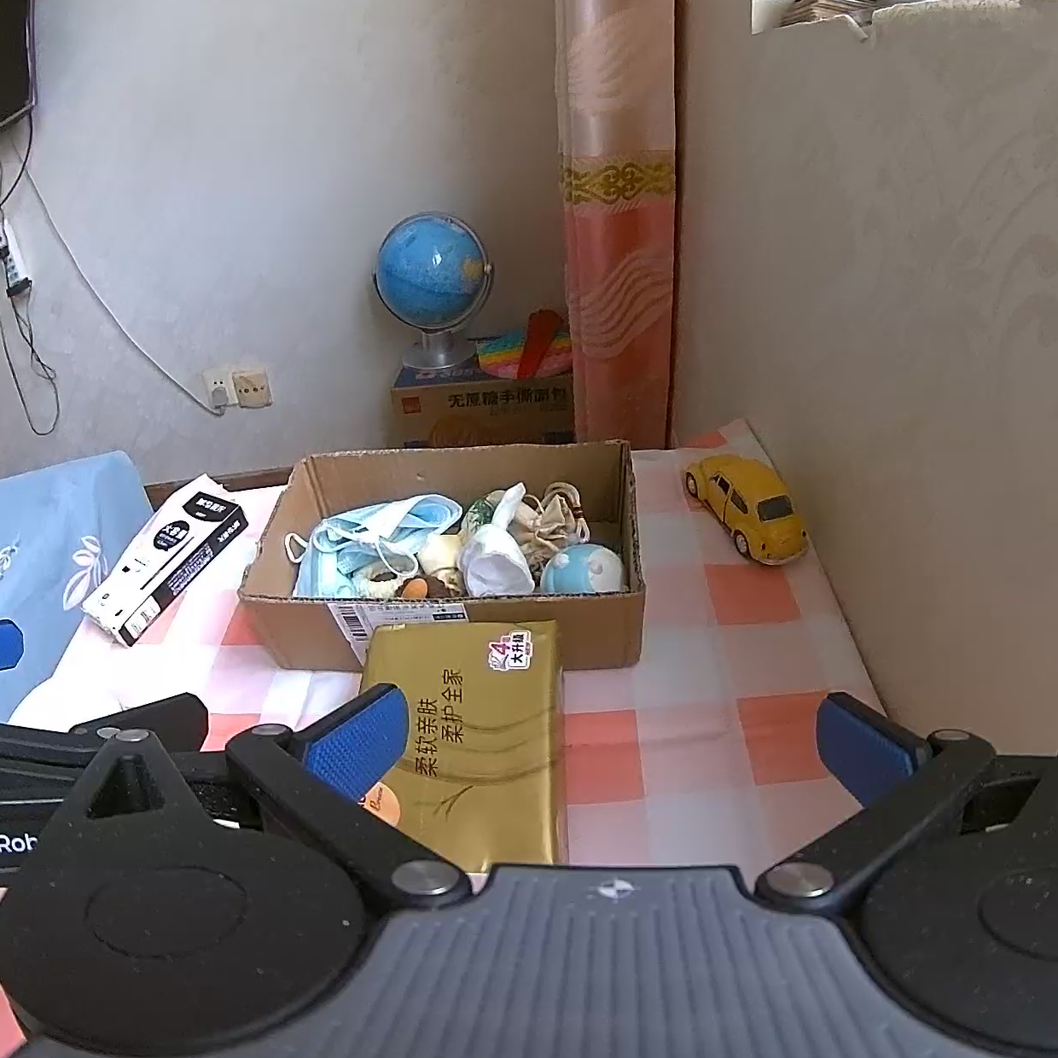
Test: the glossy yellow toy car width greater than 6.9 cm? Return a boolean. False
